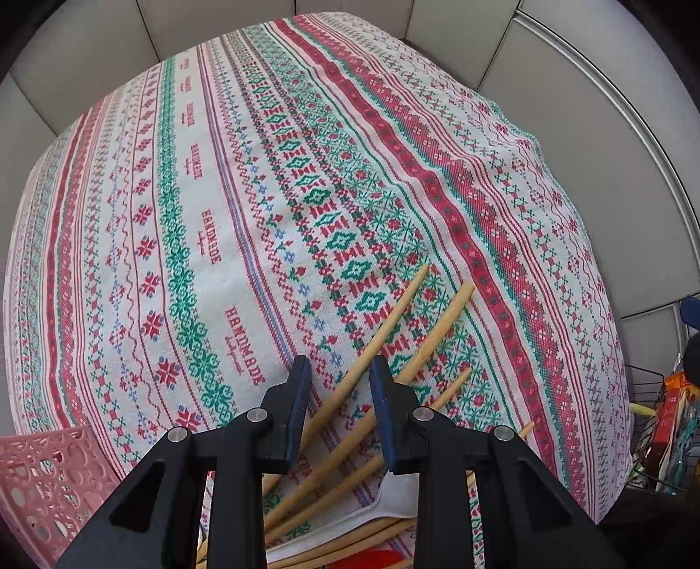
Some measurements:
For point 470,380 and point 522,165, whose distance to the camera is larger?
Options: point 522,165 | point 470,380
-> point 522,165
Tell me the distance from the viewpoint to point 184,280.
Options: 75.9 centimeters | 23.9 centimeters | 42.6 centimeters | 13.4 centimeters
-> 13.4 centimeters
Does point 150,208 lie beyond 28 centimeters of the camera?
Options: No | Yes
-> No
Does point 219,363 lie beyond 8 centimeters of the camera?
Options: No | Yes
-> Yes
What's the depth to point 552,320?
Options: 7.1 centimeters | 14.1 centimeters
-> 14.1 centimeters
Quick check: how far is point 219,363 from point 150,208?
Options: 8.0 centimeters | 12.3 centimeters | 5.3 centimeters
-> 12.3 centimeters
